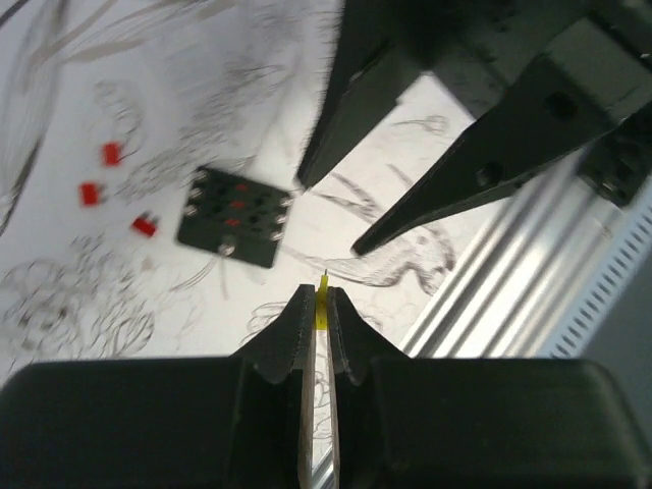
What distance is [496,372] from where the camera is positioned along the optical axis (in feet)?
0.112

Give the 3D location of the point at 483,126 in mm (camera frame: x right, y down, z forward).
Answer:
(45, -34, 115)

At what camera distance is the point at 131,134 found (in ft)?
1.094

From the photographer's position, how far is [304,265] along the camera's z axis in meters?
0.358

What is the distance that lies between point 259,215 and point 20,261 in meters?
0.196

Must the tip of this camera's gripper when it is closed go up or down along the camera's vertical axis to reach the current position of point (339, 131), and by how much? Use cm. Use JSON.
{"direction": "up", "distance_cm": 6.5}

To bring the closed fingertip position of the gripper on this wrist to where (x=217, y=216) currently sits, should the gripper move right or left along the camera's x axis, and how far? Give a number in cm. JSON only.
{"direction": "left", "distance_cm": 8.3}

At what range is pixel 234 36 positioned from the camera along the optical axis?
347mm

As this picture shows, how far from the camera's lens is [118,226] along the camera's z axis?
1.090ft

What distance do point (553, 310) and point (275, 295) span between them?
27.7cm

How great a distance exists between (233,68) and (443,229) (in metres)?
0.240

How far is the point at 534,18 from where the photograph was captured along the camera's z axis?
0.101 meters

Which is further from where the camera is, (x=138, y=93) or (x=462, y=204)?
(x=138, y=93)

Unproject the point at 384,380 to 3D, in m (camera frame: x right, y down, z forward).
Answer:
(0.005, 0.011, 0.033)

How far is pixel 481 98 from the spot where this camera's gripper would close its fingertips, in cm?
10.0

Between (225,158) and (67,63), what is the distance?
147 millimetres

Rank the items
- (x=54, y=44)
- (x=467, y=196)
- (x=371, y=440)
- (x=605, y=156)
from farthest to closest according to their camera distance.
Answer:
(x=605, y=156) > (x=54, y=44) > (x=467, y=196) > (x=371, y=440)

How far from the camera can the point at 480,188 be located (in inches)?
4.92

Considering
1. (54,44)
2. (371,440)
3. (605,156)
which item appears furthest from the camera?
(605,156)

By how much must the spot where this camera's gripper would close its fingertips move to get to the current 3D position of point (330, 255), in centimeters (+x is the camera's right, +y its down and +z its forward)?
(1.0, -1.0, 21.2)

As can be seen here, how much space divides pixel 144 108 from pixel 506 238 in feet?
1.160

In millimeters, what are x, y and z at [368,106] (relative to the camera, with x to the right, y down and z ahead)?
(17, -58, 165)

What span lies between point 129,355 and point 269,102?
24.8cm

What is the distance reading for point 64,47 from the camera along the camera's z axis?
12.77 inches

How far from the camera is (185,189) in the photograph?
341mm

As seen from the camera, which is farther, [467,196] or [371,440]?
[467,196]

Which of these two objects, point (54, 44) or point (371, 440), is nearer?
point (371, 440)
